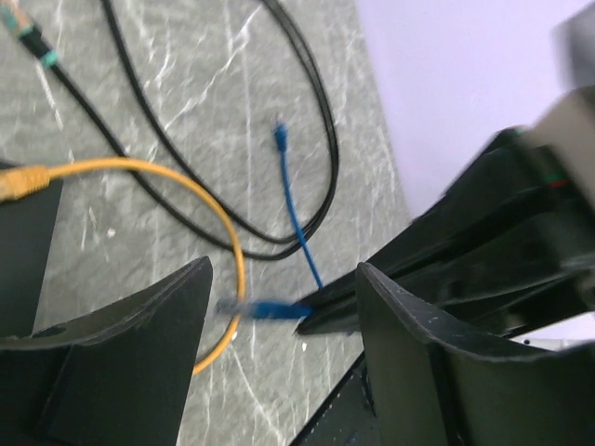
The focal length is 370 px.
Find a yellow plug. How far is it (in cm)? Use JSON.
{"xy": [19, 181], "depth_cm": 18.5}
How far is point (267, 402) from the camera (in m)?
0.352
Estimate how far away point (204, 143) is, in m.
0.340
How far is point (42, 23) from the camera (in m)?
0.243
